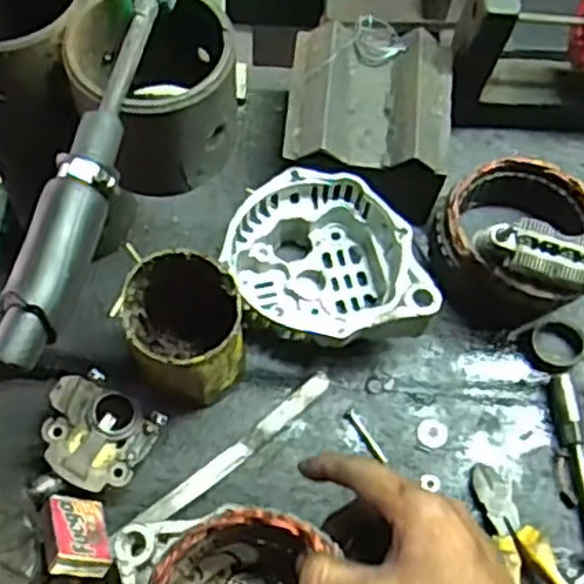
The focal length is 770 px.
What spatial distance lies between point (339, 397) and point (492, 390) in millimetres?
115

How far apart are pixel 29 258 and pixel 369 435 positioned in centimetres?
30.0

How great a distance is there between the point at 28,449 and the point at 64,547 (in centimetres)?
10.1

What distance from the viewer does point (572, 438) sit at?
1.805ft

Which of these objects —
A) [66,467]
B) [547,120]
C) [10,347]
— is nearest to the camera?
[10,347]

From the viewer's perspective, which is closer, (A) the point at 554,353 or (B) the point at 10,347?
(B) the point at 10,347

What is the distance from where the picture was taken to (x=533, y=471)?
553 millimetres

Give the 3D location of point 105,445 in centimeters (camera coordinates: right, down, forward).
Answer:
(-12.8, 10.5, 52.0)

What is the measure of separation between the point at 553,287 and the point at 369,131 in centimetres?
17.2

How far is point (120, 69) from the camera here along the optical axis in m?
0.380

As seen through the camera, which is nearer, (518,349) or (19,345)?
(19,345)

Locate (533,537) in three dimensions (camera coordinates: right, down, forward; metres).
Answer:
(0.158, 0.162, 0.508)

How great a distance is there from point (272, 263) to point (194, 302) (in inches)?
2.64

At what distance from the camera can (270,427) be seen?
1.794ft

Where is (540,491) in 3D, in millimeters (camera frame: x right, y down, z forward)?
(175, 141, 548)

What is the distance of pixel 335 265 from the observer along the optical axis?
599mm

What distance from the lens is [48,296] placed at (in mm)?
328

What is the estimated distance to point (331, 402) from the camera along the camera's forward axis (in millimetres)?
563

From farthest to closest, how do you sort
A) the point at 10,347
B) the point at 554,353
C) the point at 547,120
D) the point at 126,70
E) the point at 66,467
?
the point at 547,120
the point at 554,353
the point at 66,467
the point at 126,70
the point at 10,347

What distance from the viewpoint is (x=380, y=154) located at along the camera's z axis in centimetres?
56.6

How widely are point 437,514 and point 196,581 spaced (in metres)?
0.164

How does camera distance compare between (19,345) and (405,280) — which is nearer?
(19,345)

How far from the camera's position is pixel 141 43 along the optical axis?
0.388 meters
